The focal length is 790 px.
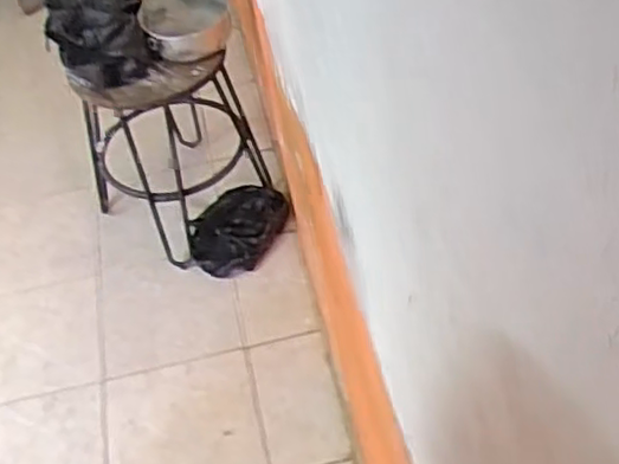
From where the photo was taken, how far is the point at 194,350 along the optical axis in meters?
1.738

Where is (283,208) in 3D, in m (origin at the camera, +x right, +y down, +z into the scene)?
(-0.065, -0.057, 1.959)

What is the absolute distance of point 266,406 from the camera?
1608mm

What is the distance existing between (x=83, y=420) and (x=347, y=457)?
0.555 metres

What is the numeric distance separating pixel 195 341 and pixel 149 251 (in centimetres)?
27.4

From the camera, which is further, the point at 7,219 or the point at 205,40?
the point at 7,219

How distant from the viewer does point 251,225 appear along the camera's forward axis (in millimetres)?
1932

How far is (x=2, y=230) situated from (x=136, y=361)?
598 mm

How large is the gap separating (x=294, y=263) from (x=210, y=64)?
52.8cm

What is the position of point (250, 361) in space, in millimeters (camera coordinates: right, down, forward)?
(-126, 277, 1680)

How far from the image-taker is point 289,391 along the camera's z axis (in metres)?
1.622

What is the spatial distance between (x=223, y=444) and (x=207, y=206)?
0.620 meters

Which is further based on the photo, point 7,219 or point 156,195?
point 7,219

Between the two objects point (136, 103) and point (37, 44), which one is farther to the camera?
point (37, 44)

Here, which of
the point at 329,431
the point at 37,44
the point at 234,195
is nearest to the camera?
the point at 329,431

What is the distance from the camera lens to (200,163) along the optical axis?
2.171 m

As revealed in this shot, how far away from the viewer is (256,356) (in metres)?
1.691

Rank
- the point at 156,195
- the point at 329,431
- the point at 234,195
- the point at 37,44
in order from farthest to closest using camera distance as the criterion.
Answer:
the point at 37,44 > the point at 234,195 > the point at 156,195 > the point at 329,431

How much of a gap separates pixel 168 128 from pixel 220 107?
18.4cm

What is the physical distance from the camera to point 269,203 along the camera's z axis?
6.368ft

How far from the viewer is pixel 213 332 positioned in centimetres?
177.3

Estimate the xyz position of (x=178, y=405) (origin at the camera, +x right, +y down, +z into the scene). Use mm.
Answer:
(-277, 366, 1661)

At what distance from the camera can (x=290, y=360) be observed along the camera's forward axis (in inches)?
67.16
